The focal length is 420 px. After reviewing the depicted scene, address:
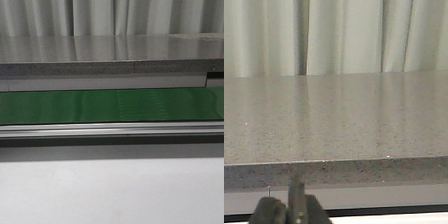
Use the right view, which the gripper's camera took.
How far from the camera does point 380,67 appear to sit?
1.226m

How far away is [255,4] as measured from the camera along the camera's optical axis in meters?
1.109

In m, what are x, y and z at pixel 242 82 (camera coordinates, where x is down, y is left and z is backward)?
(-0.078, 0.243, -1.078)

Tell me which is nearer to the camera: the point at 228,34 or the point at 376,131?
the point at 376,131

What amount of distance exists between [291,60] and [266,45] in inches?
3.22

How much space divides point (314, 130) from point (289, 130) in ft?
0.137

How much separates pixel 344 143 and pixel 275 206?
21.71 inches

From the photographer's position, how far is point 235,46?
111.6 centimetres

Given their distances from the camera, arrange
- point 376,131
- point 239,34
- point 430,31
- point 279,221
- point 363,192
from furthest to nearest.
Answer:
point 430,31
point 239,34
point 376,131
point 363,192
point 279,221

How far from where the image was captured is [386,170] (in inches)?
23.93

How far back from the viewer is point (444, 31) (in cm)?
126.5

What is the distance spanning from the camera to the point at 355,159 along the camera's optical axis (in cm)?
59.4

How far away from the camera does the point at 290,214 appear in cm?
10.0

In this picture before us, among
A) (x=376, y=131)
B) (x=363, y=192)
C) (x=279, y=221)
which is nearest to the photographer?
(x=279, y=221)

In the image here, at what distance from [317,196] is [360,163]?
3.13 inches

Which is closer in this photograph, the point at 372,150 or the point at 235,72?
the point at 372,150

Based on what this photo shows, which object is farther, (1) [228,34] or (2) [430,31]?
(2) [430,31]

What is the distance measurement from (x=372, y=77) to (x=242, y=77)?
0.351m

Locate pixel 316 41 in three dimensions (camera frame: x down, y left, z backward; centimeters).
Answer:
(-19.5, 5.5, -116.8)

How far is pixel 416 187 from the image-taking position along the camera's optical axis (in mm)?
631

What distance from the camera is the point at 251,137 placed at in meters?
0.670

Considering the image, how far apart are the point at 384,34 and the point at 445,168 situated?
0.657 m

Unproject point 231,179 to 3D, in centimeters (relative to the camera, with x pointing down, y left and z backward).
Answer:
(9.4, 14.6, -57.3)
